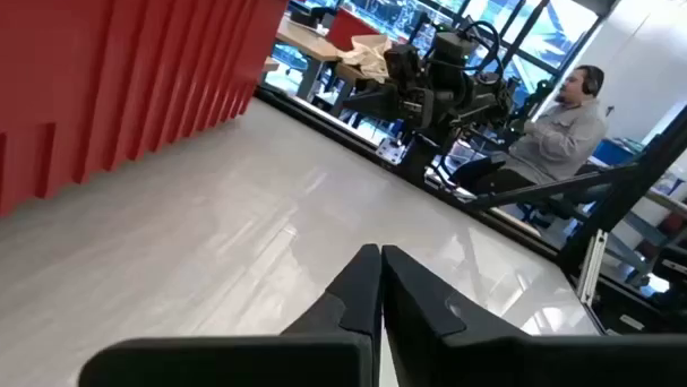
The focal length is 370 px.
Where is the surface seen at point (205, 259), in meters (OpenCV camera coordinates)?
(-0.120, 0.058, 0.317)

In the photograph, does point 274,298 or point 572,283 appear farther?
point 572,283

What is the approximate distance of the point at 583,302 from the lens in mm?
628

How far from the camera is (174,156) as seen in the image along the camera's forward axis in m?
0.44

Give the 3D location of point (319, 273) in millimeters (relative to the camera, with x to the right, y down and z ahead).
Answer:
(-24, 82, 374)

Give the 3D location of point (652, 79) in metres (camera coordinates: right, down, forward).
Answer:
(2.635, -0.970, 3.088)

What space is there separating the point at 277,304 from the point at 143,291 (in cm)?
10.4

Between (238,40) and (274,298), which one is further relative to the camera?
(238,40)

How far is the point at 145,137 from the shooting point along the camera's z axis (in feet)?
1.17

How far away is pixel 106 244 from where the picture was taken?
11.05 inches

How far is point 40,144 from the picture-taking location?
0.796ft

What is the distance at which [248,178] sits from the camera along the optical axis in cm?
47.4

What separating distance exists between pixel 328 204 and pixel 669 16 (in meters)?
3.96

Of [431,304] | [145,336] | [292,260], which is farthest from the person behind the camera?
[292,260]

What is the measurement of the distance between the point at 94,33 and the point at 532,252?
31.27 inches

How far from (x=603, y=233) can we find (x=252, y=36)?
2.296 feet

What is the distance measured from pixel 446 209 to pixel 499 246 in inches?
4.75

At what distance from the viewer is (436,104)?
627mm

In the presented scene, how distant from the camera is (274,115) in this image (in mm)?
735

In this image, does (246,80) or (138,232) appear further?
(246,80)

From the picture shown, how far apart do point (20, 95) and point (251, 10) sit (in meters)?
0.28

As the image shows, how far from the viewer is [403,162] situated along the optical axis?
0.74 meters

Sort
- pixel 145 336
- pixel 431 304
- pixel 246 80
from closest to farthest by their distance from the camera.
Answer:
pixel 431 304 < pixel 145 336 < pixel 246 80
